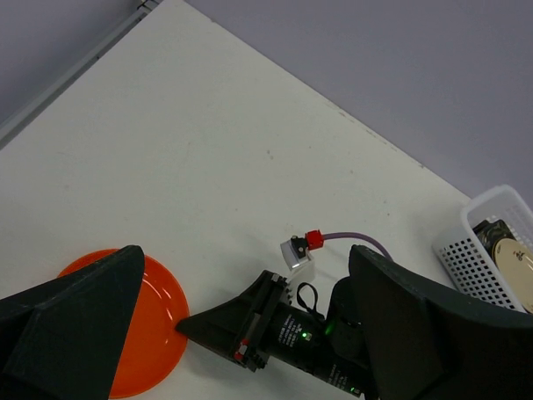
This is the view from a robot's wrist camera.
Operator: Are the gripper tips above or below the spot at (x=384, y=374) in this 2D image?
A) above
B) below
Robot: A) above
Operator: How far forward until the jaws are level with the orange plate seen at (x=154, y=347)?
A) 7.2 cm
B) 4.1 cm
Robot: B) 4.1 cm
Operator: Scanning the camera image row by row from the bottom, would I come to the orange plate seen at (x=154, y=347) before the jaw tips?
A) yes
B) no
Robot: A) yes
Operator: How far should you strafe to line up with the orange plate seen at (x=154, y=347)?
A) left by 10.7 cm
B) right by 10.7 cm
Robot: A) left by 10.7 cm
